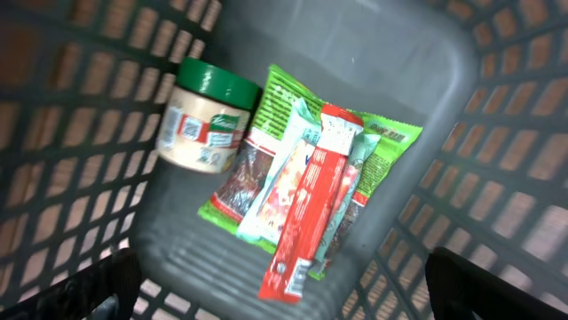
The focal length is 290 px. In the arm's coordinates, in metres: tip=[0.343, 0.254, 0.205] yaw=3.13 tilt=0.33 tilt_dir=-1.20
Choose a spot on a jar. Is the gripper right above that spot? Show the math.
Jar: at (214, 96)
Where the gripper would land: (303, 184)
Gap right in the image: about -0.069 m
Gap up in the image: about 0.062 m
Image right, in the arm's axes = (cos(yaw), sin(yaw)) = (cos(3.13), sin(3.13)) = (-1.000, 0.012)
Image up, in the arm's axes = (-sin(yaw), cos(yaw)) = (-0.012, -1.000)
Move = gap right * image right + gap up * image up = -0.069 * (-1.000, 0.012) + 0.062 * (-0.012, -1.000) = (0.068, -0.063) m
Goal = tip + move = (0.343, 0.254) + (0.068, -0.063) = (0.411, 0.191) m
Length of the move = sqrt(0.068^2 + (-0.063)^2) = 0.093 m
Lined up (within 0.02 m)? 0.093 >= 0.02, so no
